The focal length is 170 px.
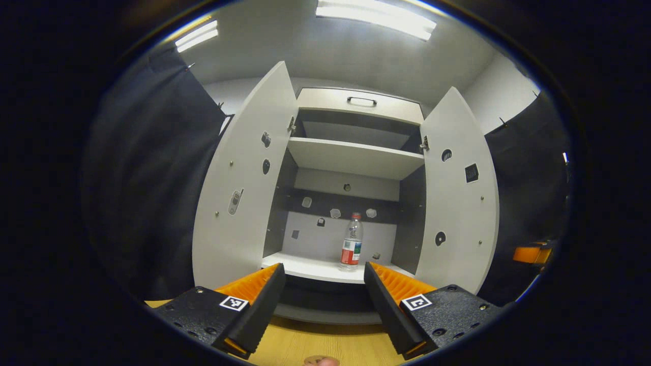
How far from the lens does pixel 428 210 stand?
0.391 m

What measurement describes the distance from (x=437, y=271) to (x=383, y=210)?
1.418 ft

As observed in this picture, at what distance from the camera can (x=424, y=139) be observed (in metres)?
0.449

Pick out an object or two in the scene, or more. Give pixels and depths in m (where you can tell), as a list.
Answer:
- handle (362, 101): 0.518 m
- clear bottle (351, 242)

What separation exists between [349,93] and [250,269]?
0.747m

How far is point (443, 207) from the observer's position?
318 mm

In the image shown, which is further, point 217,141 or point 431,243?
point 217,141

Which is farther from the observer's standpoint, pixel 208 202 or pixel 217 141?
pixel 217 141

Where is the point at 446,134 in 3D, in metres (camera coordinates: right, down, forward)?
(0.328, -0.156, 0.324)

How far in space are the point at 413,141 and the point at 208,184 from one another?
25.81 inches

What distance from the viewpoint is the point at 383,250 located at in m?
0.649

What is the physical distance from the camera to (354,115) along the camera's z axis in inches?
21.05

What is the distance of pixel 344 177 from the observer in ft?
2.358

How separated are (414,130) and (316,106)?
1.267 feet

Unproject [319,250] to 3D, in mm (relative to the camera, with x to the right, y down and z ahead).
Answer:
(-20, 331, 676)

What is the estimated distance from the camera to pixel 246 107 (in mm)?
254

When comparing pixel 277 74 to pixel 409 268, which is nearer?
pixel 277 74

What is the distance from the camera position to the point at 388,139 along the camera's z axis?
2.087ft
